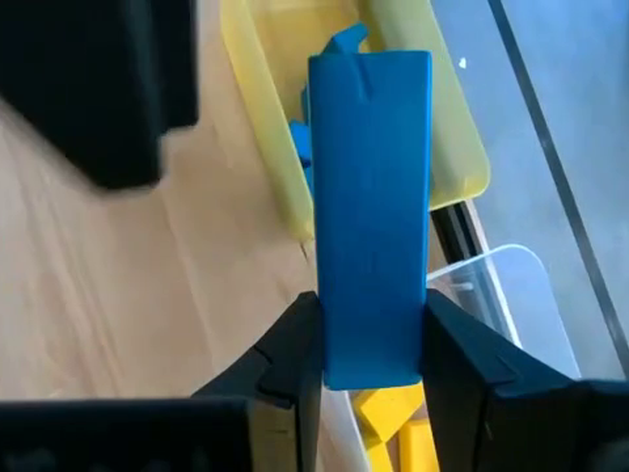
Question: depth from camera for the surface at column 392, row 122
In cm, please.
Answer: 8.5 cm

Question: depth from camera for the surface at column 502, row 404
In cm, please.
Answer: 5.6 cm

Question: depth from camera for the surface at column 8, row 285
In cm, please.
Answer: 22.6 cm

Question: depth from camera for the surface at column 416, row 285
In cm, please.
Answer: 9.1 cm

Question: depth from camera for the surface at column 117, row 147
In cm, please.
Answer: 6.4 cm

Question: depth from camera for the surface at column 544, row 85
In cm, please.
Answer: 173.8 cm

Question: Report the depth value at the surface at column 526, row 57. In cm, please.
Answer: 173.1 cm

